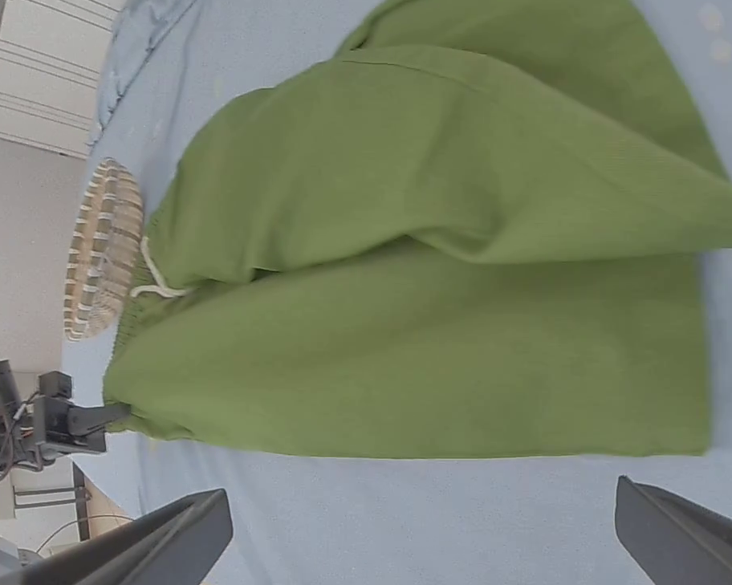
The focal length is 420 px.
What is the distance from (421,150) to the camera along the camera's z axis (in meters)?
0.170

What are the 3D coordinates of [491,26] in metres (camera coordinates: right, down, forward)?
(0.060, -0.133, 0.180)

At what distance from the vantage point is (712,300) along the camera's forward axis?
0.403 ft

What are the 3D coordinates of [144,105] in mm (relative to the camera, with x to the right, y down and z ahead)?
(-450, -370, 749)

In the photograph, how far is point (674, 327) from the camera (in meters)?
0.124

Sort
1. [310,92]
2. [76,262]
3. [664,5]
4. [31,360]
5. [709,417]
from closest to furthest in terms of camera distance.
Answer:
[709,417] < [664,5] < [310,92] < [76,262] < [31,360]

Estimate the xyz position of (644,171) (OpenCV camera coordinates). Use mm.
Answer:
(88, -39, 112)

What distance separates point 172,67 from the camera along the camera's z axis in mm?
657

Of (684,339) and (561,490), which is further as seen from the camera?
(561,490)

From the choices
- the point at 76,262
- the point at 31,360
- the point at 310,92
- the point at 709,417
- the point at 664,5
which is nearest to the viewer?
the point at 709,417

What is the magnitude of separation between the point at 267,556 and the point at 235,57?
51.5cm

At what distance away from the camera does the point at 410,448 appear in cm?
18.7

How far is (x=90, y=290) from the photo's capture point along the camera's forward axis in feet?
1.591

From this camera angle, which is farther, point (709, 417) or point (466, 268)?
point (466, 268)

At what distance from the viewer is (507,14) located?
6.86 inches

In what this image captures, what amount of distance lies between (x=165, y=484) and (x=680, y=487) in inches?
19.42

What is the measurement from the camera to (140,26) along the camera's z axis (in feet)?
2.591

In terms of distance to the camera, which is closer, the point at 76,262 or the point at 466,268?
the point at 466,268

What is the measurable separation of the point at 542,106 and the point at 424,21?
0.396ft

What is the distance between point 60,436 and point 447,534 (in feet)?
1.387

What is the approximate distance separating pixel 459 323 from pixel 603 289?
62 millimetres

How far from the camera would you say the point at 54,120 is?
178.8cm

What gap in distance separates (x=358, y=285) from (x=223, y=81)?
39.8cm
